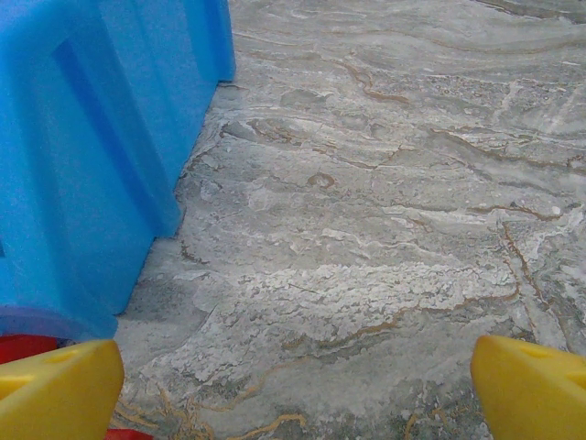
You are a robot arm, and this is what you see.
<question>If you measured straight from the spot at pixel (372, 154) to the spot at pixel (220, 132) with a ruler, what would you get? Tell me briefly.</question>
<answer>9.6 cm</answer>
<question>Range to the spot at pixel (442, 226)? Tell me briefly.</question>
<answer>It's 18.0 cm away.</answer>
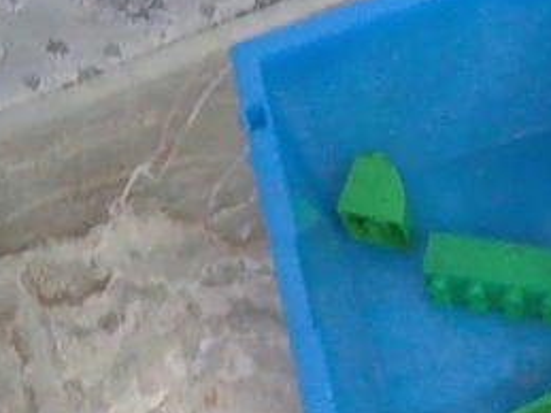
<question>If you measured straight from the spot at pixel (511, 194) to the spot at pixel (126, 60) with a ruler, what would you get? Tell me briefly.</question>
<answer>23.9 cm</answer>
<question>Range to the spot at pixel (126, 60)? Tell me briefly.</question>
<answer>It's 50.3 cm away.</answer>
